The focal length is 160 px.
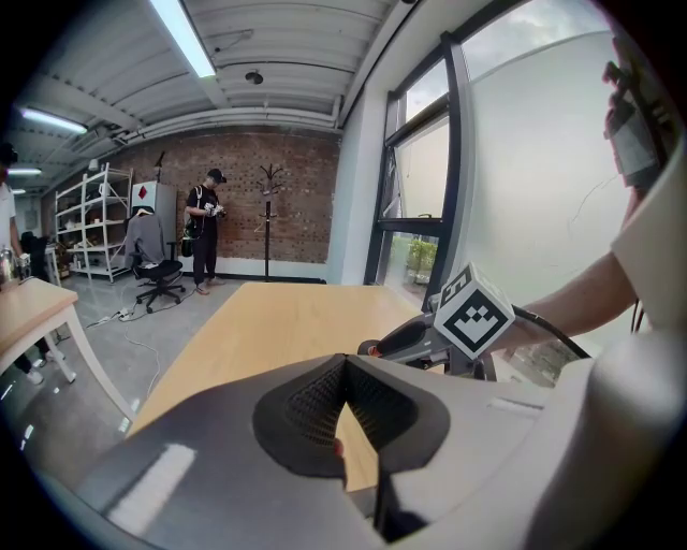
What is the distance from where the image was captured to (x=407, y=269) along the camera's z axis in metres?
1.398

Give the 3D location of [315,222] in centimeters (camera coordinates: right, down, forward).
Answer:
(-47.4, -84.1, 253.5)

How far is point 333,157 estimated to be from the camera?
89.55 inches

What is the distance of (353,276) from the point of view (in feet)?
5.615

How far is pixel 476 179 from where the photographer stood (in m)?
0.631

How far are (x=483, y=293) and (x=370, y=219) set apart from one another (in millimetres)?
1563

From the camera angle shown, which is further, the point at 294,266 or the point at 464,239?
the point at 294,266

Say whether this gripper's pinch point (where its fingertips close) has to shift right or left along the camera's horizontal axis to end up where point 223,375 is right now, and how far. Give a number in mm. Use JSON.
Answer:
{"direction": "left", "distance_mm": 203}

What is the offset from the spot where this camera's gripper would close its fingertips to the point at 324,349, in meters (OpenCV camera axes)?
(-0.047, 0.097, 0.197)

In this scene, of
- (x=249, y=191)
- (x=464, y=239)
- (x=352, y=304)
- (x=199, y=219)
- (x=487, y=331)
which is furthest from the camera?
(x=249, y=191)

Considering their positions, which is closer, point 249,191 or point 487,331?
point 487,331

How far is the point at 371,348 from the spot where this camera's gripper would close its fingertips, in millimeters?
176

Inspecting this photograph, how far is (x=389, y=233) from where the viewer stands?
160.9 centimetres

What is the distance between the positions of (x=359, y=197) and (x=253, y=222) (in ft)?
5.775

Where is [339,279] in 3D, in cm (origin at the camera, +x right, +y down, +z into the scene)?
(-5.1, 5.7, 177.8)

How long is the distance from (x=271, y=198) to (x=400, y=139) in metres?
1.606

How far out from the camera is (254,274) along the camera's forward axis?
252.6 centimetres

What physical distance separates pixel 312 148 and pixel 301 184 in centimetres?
61.9

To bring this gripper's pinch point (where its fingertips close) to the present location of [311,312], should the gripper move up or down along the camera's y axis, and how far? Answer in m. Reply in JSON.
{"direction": "down", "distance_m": 0.052}

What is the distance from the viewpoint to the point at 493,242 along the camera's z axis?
585 millimetres

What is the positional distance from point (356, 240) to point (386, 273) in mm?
491

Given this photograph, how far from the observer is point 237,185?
204.9 centimetres

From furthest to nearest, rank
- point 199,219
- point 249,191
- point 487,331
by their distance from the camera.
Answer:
point 249,191 → point 199,219 → point 487,331

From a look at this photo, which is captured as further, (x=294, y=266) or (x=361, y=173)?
(x=294, y=266)

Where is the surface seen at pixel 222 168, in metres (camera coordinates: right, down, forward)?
(-1.889, -1.660, 1.897)

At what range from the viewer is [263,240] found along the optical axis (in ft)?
7.888

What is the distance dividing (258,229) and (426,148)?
94.54 inches
